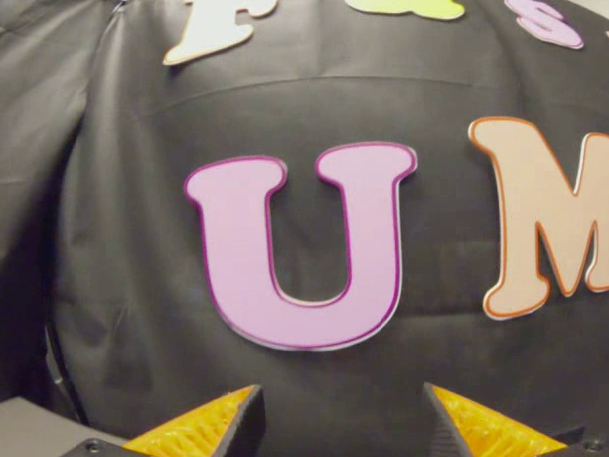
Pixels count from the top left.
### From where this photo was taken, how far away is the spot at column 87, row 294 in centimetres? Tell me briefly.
Around 43.4 centimetres.

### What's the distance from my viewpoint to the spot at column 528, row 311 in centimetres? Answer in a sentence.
The depth is 34.3 centimetres.

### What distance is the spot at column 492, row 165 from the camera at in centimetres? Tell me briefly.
Around 36.2 centimetres.

